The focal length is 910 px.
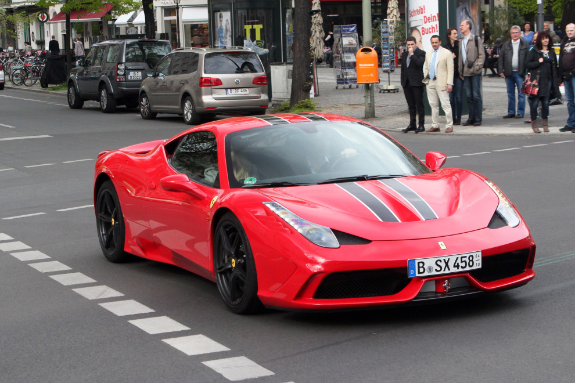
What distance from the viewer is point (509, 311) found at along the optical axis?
18.7 feet

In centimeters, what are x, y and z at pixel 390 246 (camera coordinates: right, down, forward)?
(60, 32, 531)

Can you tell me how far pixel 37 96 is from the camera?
35.9 meters

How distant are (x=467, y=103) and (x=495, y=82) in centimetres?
1203

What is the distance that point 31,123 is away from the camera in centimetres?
2320

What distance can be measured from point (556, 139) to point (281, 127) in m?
10.2

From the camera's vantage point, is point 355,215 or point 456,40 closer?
point 355,215

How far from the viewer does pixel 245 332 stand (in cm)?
551

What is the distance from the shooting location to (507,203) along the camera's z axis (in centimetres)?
606

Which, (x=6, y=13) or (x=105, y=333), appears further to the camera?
(x=6, y=13)

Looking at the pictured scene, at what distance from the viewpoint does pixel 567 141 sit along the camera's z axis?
603 inches

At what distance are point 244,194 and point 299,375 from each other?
161cm

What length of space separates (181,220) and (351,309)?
1.81m

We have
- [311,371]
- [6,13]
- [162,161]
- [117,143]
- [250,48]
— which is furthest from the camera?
[6,13]

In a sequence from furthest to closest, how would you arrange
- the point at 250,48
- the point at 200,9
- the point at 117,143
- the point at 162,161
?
the point at 200,9 > the point at 250,48 > the point at 117,143 > the point at 162,161

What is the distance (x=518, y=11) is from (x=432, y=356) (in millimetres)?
44640

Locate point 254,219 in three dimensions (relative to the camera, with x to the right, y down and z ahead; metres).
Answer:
(-0.21, 0.18, 5.66)

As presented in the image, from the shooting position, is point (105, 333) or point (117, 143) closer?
point (105, 333)

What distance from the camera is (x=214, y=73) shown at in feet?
70.5

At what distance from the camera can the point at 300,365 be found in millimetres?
4814

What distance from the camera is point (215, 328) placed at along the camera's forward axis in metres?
5.66

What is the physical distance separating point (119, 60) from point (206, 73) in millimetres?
5482

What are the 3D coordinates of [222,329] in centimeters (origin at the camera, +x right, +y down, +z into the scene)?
(-40, 85, 560)
